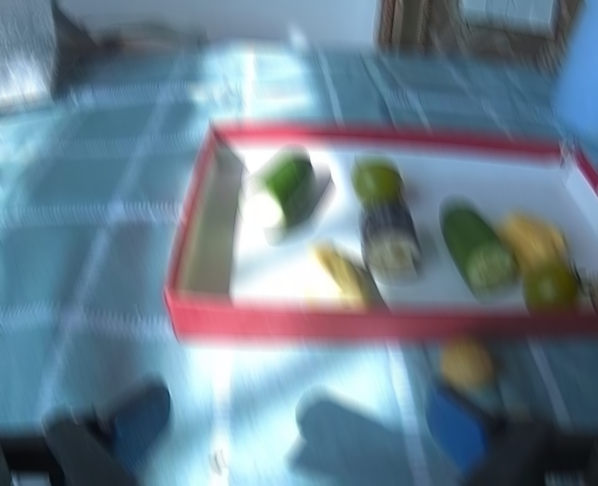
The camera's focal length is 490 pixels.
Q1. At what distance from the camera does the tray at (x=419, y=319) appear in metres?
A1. roughly 0.241 m

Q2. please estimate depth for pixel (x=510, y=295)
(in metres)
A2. roughly 0.288 m

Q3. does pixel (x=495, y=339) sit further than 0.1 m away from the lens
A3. yes

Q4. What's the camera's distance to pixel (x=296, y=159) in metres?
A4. roughly 0.342 m

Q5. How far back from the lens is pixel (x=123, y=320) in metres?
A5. roughly 0.261 m

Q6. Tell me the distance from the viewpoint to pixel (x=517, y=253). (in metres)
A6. roughly 0.296 m

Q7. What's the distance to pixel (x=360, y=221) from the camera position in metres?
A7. roughly 0.306 m

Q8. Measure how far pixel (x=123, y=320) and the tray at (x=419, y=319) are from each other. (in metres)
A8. roughly 0.162 m

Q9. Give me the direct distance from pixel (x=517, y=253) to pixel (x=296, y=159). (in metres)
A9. roughly 0.165 m

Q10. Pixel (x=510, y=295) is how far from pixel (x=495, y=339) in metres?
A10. roughly 0.044 m

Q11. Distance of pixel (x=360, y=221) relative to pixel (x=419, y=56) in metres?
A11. roughly 0.457 m

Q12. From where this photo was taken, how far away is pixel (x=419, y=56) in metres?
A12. roughly 0.657 m

